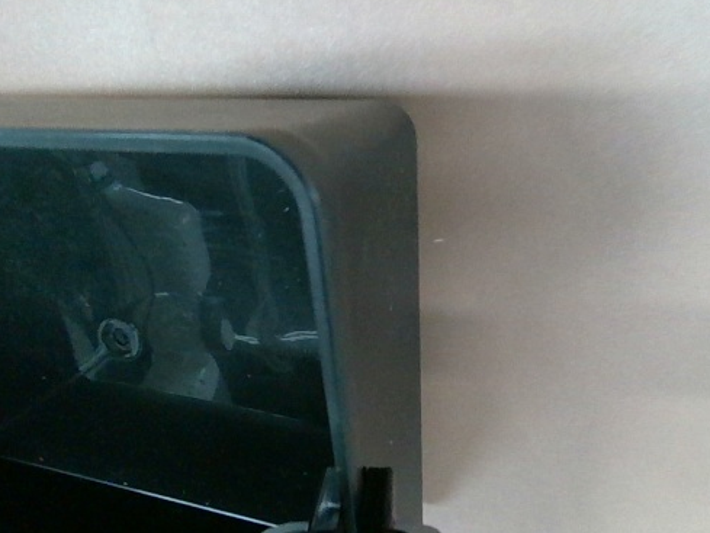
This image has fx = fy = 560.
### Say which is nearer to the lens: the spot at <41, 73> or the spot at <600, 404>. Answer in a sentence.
When the spot at <41, 73> and the spot at <600, 404> are compared by distance to the camera, the closer is the spot at <600, 404>.

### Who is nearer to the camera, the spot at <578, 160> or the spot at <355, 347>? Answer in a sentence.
For the spot at <578, 160> versus the spot at <355, 347>, closer to the camera is the spot at <355, 347>.

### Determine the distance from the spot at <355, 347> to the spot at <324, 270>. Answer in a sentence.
The segment joining the spot at <355, 347> and the spot at <324, 270> has a length of 24mm.

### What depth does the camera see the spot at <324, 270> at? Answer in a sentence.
The range from the camera to the spot at <324, 270> is 111mm.

